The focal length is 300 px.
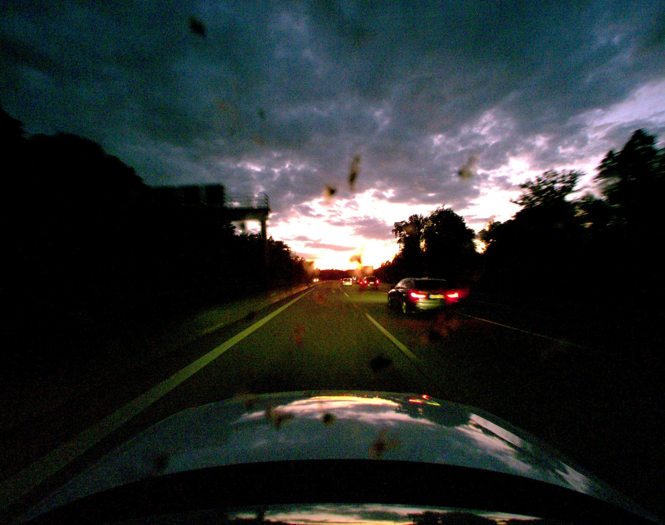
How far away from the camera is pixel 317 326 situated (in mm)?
8739

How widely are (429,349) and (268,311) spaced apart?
26.9 ft

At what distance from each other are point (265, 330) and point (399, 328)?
3.67m

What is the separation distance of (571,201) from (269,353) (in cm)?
8686

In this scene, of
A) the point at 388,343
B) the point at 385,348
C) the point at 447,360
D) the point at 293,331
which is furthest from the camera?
the point at 293,331

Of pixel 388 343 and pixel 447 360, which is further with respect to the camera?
pixel 388 343

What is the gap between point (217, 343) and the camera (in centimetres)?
657

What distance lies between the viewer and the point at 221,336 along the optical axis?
24.0 feet

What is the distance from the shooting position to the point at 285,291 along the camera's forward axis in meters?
24.1

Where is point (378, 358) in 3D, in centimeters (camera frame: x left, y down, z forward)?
(-82, 170, 542)

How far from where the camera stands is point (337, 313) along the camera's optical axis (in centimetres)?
1187

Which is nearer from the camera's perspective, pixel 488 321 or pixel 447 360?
pixel 447 360

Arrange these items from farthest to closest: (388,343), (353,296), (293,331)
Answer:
(353,296), (293,331), (388,343)

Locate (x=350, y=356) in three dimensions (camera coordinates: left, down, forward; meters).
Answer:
(-0.33, 1.71, 5.52)

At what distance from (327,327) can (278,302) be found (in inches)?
358

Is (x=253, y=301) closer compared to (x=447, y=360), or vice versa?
(x=447, y=360)

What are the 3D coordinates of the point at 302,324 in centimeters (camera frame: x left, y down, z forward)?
(92, 190, 929)

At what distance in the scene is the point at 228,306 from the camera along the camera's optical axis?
1041cm

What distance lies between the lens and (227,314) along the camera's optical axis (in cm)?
1016

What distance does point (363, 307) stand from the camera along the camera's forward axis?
14.1 m

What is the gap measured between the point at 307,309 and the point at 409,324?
563 cm

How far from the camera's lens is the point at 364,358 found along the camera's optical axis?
5379 mm

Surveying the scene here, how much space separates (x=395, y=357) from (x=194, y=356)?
3695mm
